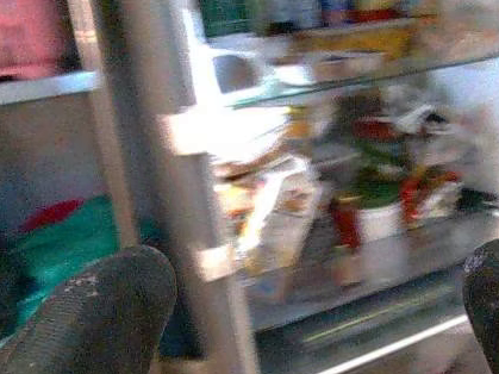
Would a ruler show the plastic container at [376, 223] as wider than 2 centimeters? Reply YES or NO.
YES
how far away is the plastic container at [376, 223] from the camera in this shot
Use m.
approx. 0.762 meters
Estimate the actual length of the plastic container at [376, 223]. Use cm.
approx. 7.2 centimeters
